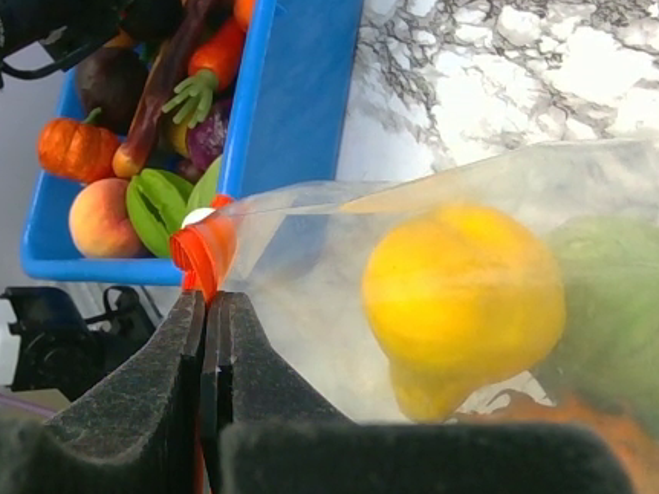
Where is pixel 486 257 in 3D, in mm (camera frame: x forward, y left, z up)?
(248, -56, -4)

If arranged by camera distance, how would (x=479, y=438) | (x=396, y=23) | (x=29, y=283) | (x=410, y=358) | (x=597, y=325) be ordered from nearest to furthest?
(x=479, y=438) < (x=410, y=358) < (x=597, y=325) < (x=396, y=23) < (x=29, y=283)

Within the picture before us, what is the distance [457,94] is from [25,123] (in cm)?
50.2

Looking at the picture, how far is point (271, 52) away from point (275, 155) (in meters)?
0.069

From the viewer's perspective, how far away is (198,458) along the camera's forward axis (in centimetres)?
9.5

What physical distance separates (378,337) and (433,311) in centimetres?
2.1

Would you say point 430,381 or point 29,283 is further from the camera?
point 29,283

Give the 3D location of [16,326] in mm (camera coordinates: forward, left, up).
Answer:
(496, 246, -63)

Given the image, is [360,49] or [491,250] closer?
[491,250]

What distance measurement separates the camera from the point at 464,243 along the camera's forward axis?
0.817ft

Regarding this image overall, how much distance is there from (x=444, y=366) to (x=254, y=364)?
157mm

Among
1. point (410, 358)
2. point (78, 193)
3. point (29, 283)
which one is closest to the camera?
point (410, 358)

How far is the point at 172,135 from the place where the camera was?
0.567 m

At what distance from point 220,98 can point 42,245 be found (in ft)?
0.714

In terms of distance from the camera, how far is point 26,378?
1.674ft

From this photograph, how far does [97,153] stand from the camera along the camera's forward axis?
564 mm

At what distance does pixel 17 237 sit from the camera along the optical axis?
0.780m

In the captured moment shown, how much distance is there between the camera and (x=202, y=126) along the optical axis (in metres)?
0.549

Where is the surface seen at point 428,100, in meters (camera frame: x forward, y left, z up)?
(0.487, -0.070, 0.106)

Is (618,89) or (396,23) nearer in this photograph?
(618,89)

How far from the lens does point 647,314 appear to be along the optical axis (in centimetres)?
28.2

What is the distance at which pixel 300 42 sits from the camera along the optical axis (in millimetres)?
475

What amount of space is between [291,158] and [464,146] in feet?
0.385
